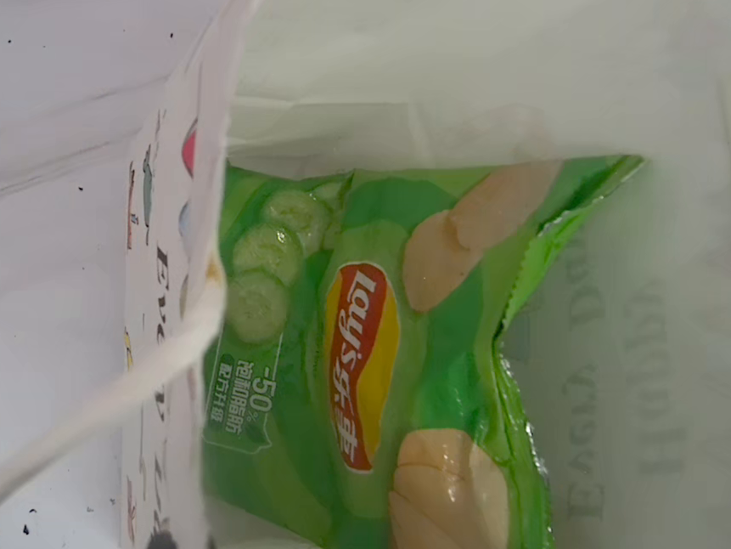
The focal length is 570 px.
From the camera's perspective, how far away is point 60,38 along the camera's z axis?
0.35m

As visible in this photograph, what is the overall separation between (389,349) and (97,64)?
0.938ft

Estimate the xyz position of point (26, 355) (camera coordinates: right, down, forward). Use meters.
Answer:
(-0.197, 0.046, 0.299)

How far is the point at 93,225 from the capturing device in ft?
1.08

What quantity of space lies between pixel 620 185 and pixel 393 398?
0.09 m

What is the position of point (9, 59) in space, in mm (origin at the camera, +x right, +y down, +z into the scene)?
(-235, -137, 330)

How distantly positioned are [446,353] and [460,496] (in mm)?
57

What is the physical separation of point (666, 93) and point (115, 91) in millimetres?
310

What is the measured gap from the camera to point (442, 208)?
0.659ft

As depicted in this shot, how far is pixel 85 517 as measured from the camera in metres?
0.30

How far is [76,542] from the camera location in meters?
0.29

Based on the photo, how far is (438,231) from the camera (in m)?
0.20

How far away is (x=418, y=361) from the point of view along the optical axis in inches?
7.62

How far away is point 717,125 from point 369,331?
0.10m

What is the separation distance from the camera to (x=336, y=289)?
22.2 cm

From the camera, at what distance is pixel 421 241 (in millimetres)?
199

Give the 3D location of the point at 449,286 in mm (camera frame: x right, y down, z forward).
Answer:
(22, 3, 190)
